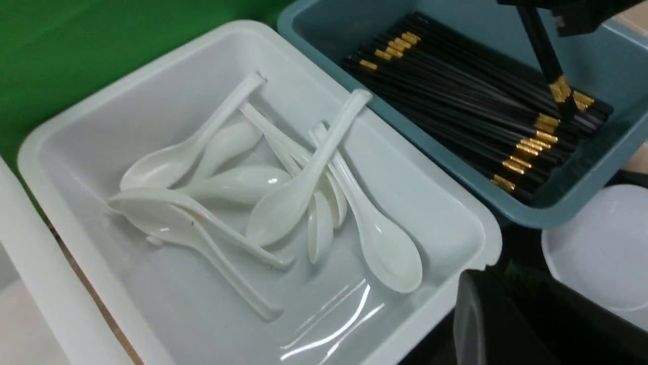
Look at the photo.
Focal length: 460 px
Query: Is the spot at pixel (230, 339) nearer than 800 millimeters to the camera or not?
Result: Yes
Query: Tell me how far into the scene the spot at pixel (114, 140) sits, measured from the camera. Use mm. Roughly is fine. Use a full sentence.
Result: Measured from the camera, the spot at pixel (114, 140) is 416 millimeters away.
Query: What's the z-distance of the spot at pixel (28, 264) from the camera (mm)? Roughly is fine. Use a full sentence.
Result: Looking through the camera, the spot at pixel (28, 264) is about 265 millimeters away.
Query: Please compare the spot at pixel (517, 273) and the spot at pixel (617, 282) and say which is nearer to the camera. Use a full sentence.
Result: Of the spot at pixel (617, 282) and the spot at pixel (517, 273), the one nearer the lens is the spot at pixel (517, 273).
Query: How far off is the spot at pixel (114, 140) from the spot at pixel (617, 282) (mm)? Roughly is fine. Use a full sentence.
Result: Measured point to point, the spot at pixel (617, 282) and the spot at pixel (114, 140) are 446 millimeters apart.
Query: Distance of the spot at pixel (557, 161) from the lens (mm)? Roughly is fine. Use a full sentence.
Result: The camera is separated from the spot at pixel (557, 161) by 406 millimeters.
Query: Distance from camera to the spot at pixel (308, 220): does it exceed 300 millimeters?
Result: Yes
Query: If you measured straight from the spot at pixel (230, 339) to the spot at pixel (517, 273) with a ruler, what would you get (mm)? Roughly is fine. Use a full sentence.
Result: The distance from the spot at pixel (230, 339) to the spot at pixel (517, 273) is 296 millimeters.
